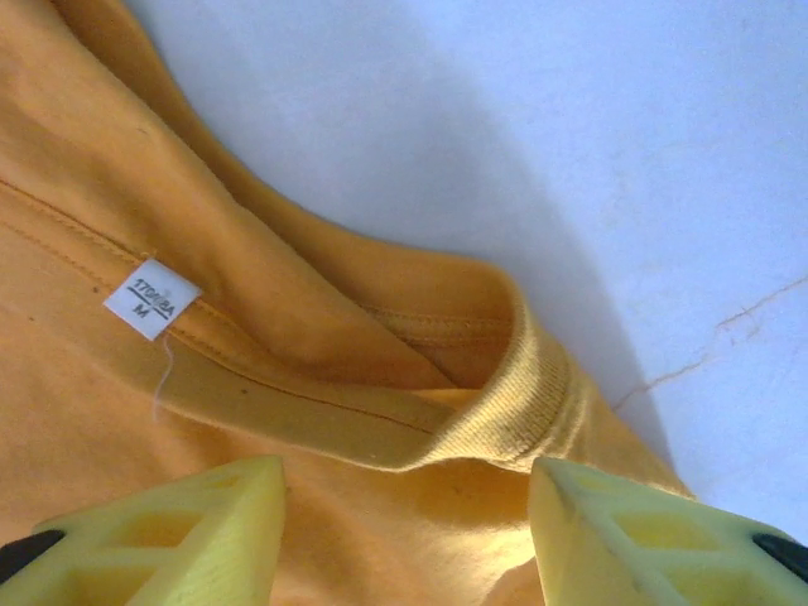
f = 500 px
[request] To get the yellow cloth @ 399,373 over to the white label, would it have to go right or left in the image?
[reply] Left.
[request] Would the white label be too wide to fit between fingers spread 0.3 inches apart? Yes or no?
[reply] Yes.
